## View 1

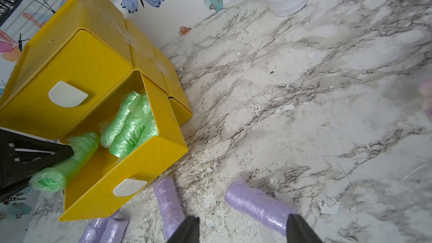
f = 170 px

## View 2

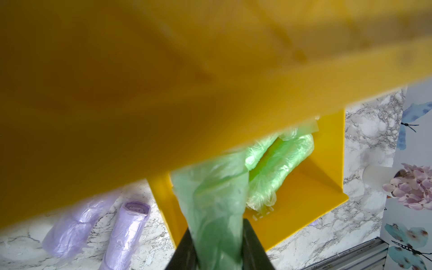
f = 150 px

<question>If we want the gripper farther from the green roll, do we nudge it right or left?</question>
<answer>left</answer>
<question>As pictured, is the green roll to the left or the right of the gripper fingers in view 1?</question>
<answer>left</answer>
